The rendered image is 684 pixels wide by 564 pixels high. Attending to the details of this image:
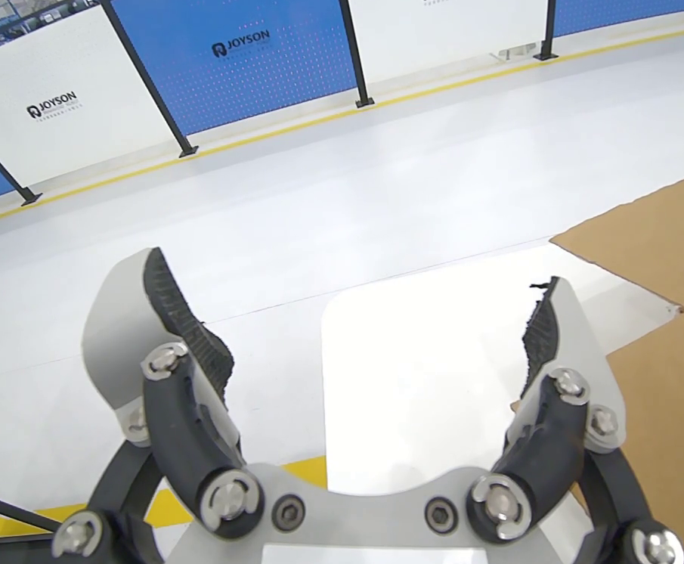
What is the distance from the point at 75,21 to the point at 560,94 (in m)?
3.122

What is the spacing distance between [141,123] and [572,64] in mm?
3191

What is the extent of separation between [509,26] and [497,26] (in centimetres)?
8.6

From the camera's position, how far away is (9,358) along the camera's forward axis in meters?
1.579

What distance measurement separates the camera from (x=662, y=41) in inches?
94.42

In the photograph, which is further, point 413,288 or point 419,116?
point 419,116

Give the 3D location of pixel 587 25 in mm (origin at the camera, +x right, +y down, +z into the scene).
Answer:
(1834, -1915, 2410)

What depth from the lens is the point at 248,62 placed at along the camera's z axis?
242.7 cm

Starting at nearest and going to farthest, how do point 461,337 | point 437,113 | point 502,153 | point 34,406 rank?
1. point 461,337
2. point 34,406
3. point 502,153
4. point 437,113

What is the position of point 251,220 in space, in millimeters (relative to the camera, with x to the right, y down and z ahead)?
(-473, -321, 1897)

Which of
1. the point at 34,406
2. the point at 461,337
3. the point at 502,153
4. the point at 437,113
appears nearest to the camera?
the point at 461,337

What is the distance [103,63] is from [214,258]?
5.872ft

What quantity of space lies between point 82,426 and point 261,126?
2.314 m

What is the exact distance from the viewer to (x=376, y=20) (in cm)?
229.6

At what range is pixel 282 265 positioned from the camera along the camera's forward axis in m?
1.586

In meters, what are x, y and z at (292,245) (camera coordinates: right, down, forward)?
(-0.227, -0.168, 1.666)

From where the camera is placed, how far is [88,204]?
2502mm

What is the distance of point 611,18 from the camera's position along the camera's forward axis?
238.8cm

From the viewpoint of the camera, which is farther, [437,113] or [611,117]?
[437,113]

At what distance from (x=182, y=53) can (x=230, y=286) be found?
1845 mm

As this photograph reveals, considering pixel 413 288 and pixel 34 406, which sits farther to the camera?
pixel 34 406

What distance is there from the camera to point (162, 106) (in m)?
2.563

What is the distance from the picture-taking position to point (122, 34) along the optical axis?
2239mm
